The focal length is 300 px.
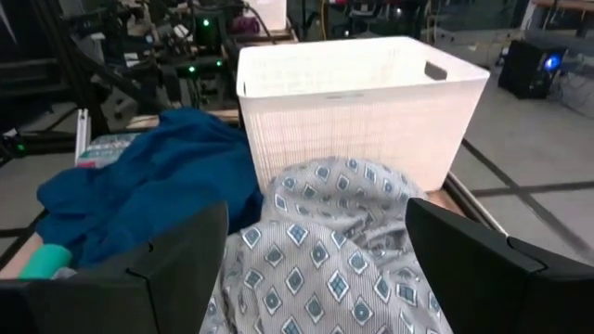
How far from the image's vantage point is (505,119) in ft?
8.74

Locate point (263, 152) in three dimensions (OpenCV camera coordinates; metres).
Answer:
(-0.049, -0.021, 0.445)

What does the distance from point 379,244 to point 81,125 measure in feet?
2.24

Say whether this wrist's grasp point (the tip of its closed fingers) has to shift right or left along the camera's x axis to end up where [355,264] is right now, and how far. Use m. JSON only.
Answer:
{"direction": "right", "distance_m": 0.040}

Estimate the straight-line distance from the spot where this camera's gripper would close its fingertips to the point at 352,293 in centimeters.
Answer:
16.4

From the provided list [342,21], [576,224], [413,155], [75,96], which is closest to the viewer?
[413,155]

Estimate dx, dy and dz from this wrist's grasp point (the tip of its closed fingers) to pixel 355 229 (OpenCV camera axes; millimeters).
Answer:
(59, 54, 242)

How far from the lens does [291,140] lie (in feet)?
1.44

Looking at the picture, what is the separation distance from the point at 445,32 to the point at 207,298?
501.3 cm

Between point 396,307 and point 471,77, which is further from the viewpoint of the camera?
point 471,77

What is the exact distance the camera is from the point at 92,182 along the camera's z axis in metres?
0.54

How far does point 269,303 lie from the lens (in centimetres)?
26.3

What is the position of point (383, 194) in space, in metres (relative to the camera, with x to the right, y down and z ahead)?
(0.106, 0.033, 0.367)

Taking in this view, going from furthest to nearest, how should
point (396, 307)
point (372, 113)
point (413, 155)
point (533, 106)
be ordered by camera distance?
point (533, 106) > point (413, 155) > point (372, 113) > point (396, 307)

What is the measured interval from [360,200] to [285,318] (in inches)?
6.46

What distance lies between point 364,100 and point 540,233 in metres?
1.70

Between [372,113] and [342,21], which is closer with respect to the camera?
[372,113]

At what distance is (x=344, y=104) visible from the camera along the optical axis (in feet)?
1.35

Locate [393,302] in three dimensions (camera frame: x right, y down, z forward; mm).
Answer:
(78, 108, 240)

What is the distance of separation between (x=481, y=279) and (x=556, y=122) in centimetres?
333.4

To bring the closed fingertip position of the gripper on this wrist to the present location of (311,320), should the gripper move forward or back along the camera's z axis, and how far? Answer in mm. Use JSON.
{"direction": "forward", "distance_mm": 142}

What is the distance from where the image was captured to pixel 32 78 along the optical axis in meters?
0.68

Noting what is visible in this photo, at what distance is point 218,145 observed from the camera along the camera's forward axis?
526 mm

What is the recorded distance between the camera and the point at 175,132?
20.49 inches

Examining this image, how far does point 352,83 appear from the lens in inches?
26.87

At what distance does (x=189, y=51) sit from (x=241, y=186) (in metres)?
0.35

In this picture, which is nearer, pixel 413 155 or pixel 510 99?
pixel 413 155
